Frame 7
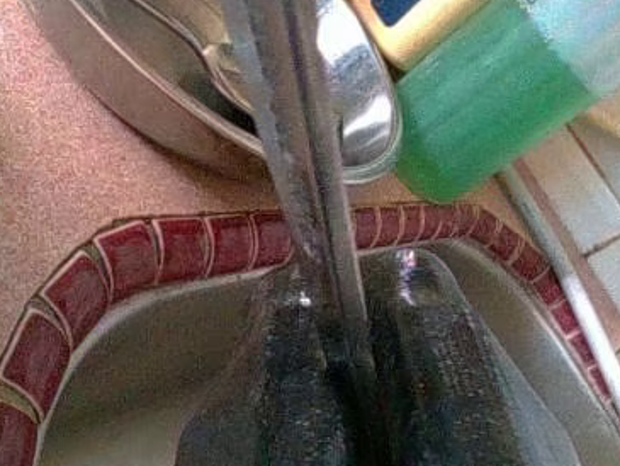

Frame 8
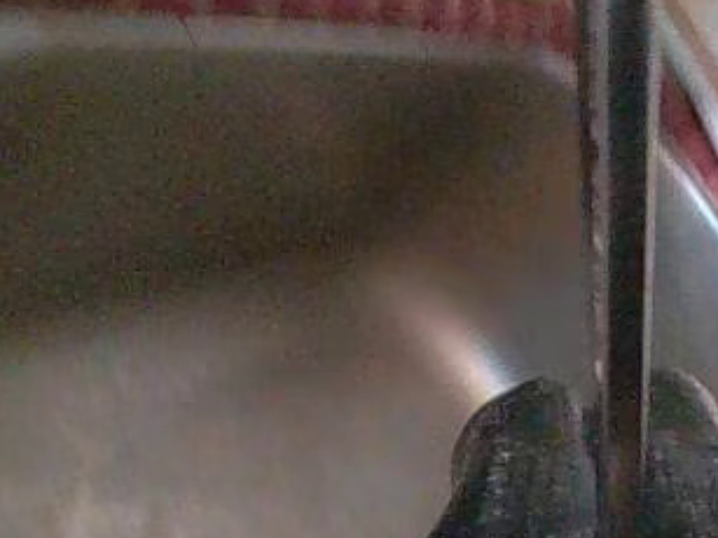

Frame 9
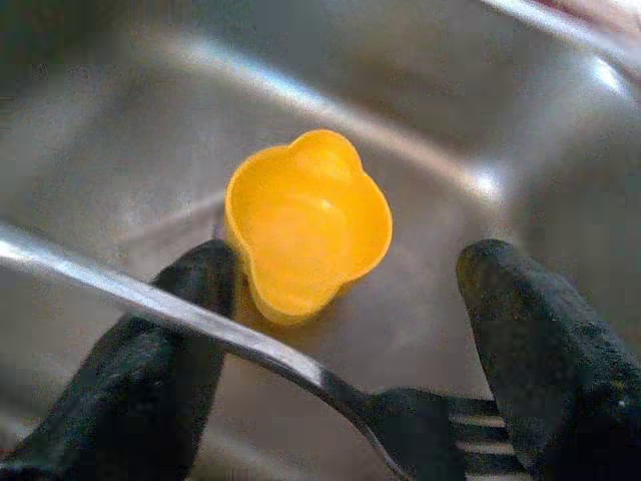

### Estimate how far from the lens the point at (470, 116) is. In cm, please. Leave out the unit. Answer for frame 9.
31.2

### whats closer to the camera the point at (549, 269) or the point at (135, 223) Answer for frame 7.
point at (135, 223)

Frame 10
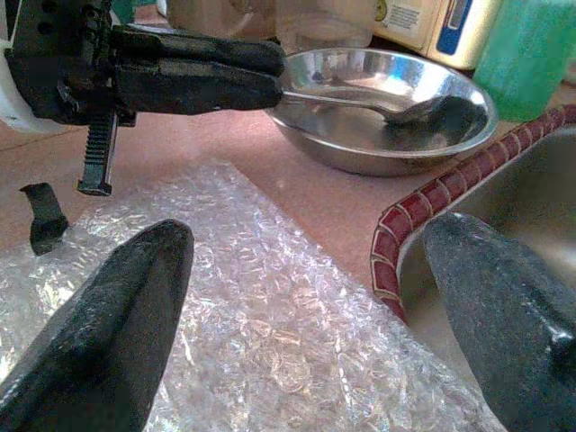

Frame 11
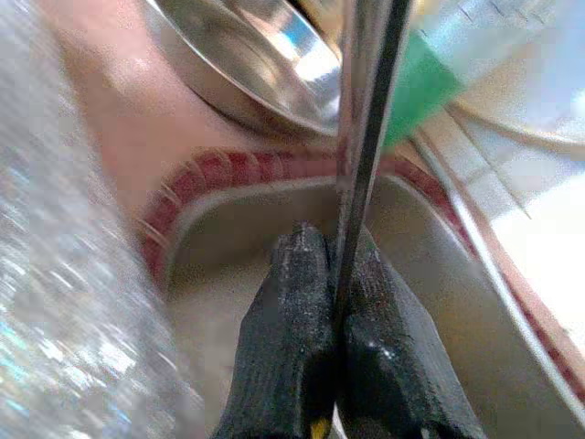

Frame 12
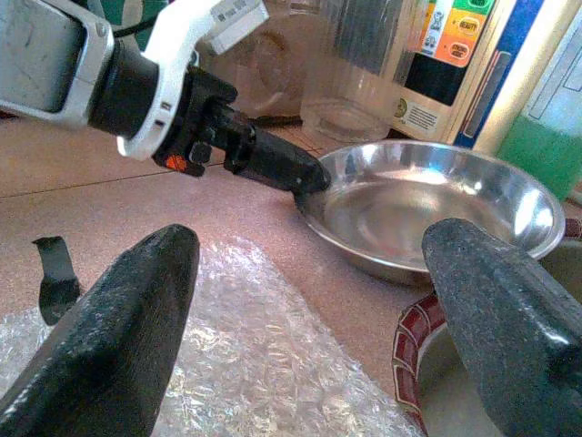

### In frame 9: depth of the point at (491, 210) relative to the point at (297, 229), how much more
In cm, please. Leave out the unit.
8.0

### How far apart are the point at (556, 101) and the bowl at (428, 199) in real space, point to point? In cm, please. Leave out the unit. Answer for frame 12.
10.7

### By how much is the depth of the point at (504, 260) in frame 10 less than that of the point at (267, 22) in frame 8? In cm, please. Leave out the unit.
16.1

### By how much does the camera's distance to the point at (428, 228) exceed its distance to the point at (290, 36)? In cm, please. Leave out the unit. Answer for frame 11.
8.3

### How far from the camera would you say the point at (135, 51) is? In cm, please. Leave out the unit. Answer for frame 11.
18.4

